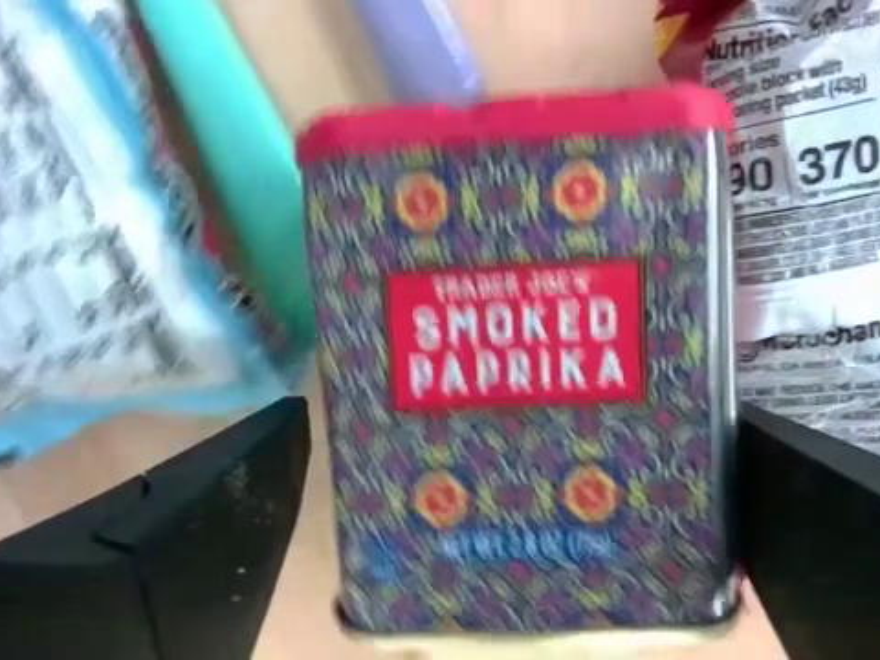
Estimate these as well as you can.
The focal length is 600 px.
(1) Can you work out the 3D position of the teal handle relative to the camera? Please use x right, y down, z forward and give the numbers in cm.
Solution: [-4.6, -4.2, 12.2]
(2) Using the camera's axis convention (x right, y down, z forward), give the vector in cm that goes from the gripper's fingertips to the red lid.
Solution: [1.9, -4.7, -3.1]
